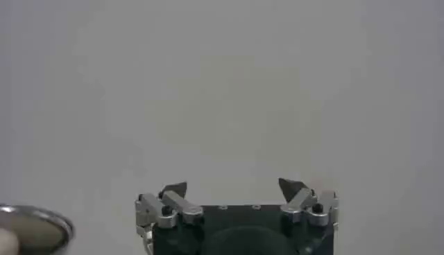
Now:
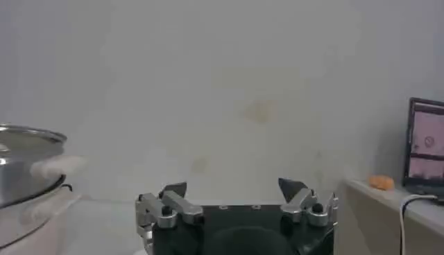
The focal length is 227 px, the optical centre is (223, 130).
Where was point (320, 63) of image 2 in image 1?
[403, 130]
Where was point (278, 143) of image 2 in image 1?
[348, 236]
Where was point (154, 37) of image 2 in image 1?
[195, 100]
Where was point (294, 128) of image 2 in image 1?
[371, 216]
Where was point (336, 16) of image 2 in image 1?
[422, 72]
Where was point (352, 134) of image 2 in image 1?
out of view
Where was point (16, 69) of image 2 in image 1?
[58, 132]
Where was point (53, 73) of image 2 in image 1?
[90, 136]
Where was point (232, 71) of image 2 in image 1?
[285, 138]
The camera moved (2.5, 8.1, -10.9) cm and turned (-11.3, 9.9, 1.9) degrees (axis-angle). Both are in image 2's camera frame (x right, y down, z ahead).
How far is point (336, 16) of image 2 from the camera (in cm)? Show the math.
In image 1: (422, 72)
Lens distortion: small
Corrected for the turn = (422, 72) rotated by (11.3, -9.9, -1.9) degrees = (369, 26)
Parallax in x = 369 - 336 = 33 px
Pixels from centre = 369 - 223 = 146 px
Depth = (focal length * move right - pixels from centre * move ahead) / parallax = (227 * 2.5 - 146 * (-10.9)) / 33 = (567.5 - (-1591.4)) / 33 = 2158.9 / 33 = 65.4 cm
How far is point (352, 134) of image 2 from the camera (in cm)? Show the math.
In image 1: out of view, so can't triangulate
Estimated depth ~ 68.4 cm
